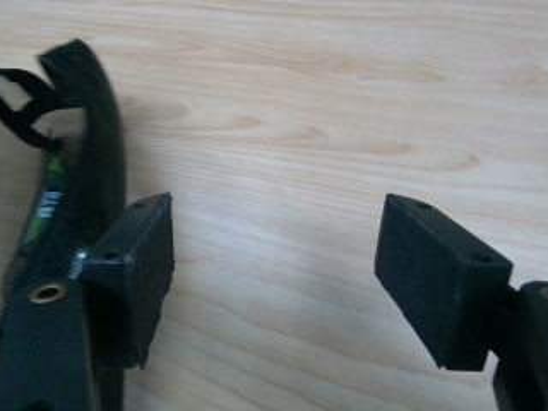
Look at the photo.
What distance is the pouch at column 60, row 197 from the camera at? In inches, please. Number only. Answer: 4.3
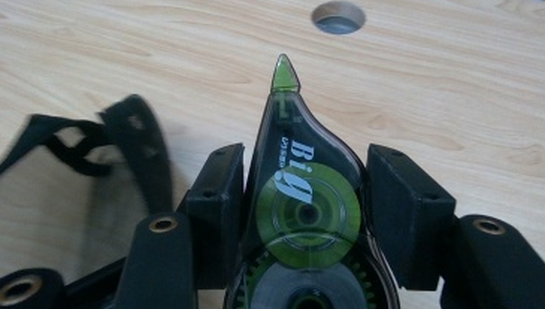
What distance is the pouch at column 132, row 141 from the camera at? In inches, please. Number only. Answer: 6.6
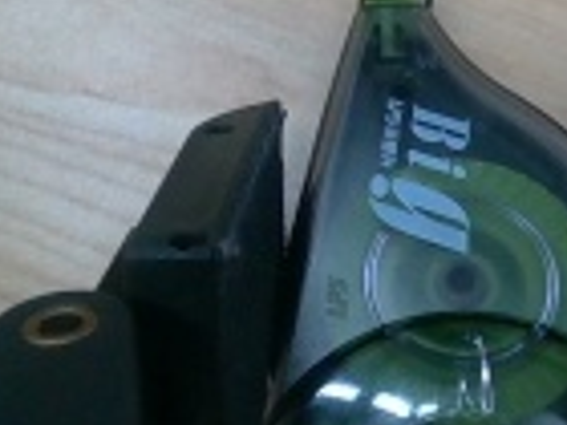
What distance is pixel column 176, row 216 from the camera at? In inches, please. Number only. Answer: 3.1
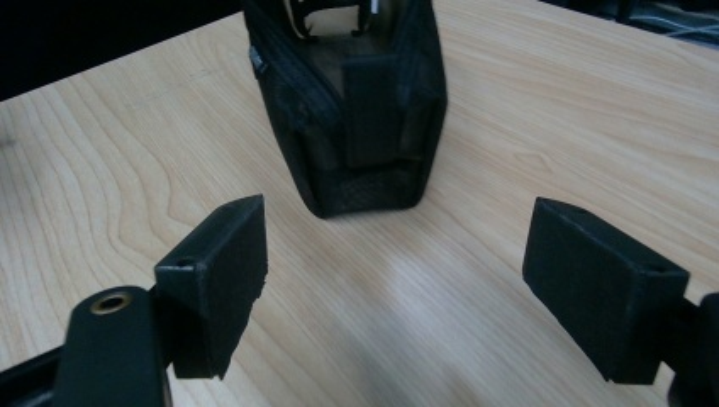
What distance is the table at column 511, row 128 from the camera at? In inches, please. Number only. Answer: 8.7
